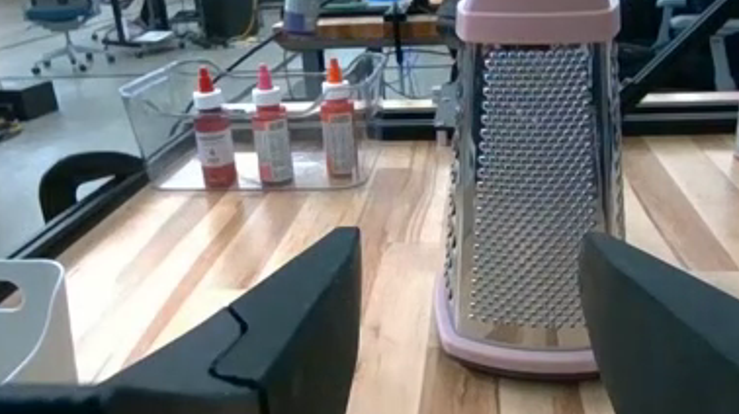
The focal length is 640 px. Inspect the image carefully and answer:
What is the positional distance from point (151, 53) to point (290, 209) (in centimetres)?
417.2

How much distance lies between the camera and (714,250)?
0.47 m

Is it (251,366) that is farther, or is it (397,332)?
(397,332)

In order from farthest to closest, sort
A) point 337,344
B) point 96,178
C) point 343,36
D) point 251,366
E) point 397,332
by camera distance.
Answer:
point 343,36 > point 96,178 > point 397,332 > point 337,344 > point 251,366

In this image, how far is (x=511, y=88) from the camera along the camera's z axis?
1.018ft

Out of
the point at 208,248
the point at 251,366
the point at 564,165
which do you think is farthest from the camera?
the point at 208,248

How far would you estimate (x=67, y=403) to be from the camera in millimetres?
36

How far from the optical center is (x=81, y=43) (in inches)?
178.63

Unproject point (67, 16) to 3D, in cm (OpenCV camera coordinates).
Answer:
(-193.6, -123.0, 412.5)

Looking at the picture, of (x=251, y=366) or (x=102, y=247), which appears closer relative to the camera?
(x=251, y=366)

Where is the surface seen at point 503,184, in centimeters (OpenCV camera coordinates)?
(7.0, -1.2, 32.7)

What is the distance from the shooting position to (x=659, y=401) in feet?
0.26

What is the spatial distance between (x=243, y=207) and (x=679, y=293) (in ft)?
1.87

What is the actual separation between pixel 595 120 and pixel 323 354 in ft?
0.87

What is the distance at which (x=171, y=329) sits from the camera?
0.44 metres

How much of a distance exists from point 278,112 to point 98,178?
20.4 centimetres

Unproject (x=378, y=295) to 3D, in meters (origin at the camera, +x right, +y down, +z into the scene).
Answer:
(0.007, 0.063, 0.457)

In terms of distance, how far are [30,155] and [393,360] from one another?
3.32 m

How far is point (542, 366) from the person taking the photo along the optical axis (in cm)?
34.9

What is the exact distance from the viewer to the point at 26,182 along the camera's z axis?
9.441 feet

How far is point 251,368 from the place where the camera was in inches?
2.54

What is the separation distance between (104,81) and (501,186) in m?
4.57

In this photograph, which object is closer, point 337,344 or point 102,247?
point 337,344
